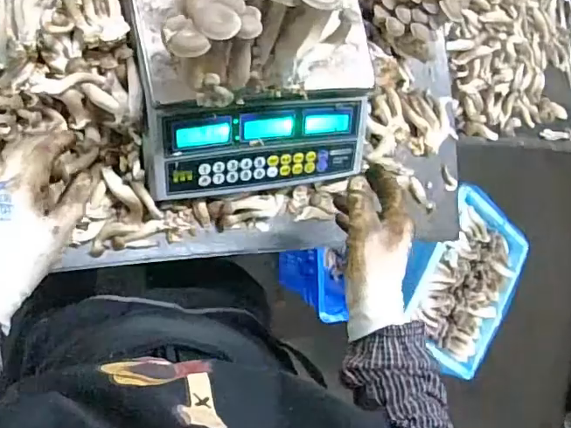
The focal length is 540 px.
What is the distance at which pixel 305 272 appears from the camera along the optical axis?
55.71 inches

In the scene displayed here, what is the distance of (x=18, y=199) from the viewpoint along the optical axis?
384 mm

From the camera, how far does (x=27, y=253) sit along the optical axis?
38.9 centimetres

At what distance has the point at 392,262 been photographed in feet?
1.64

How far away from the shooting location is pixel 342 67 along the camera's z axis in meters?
0.58

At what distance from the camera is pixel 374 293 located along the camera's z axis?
0.48 metres
